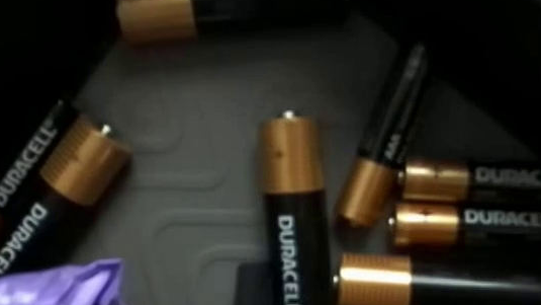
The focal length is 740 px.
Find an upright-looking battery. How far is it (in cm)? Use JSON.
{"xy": [290, 134], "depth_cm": 15.7}
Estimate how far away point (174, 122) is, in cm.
17.0
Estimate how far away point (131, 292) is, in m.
0.177
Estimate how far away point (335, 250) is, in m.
0.172
